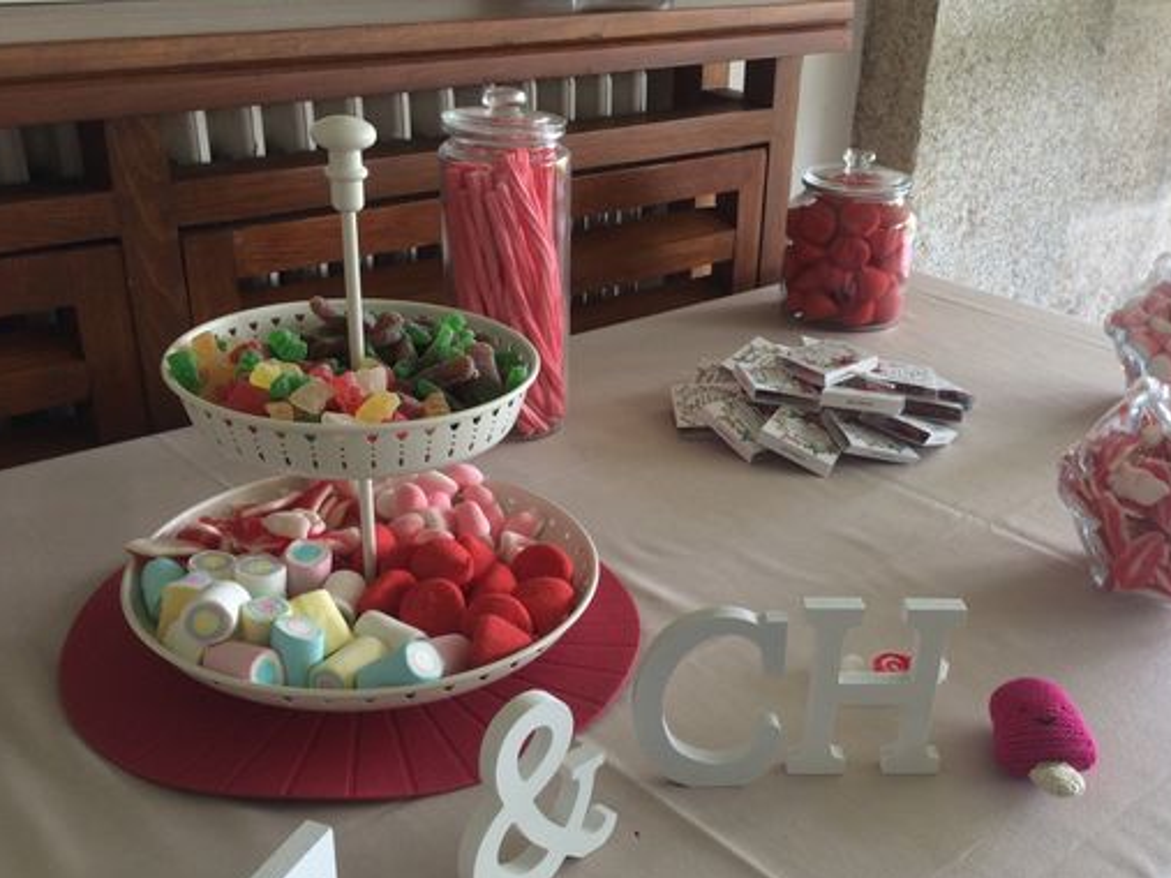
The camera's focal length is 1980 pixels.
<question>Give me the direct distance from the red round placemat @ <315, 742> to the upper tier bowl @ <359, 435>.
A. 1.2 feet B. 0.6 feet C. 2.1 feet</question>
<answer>B</answer>
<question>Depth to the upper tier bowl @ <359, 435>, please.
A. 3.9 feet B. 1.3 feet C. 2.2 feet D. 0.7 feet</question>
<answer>A</answer>
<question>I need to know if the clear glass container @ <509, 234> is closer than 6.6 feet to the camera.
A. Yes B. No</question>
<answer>A</answer>
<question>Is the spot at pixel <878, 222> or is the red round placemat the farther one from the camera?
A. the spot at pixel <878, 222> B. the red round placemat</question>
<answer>A</answer>
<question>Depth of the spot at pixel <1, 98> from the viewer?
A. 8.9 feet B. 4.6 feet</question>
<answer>B</answer>
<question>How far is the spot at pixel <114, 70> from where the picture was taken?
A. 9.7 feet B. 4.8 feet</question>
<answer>B</answer>
